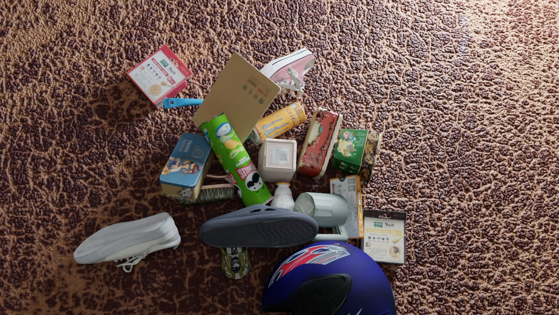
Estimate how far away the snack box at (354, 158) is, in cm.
101.1
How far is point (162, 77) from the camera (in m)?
1.009
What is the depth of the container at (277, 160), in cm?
97.7
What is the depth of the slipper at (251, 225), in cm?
89.5
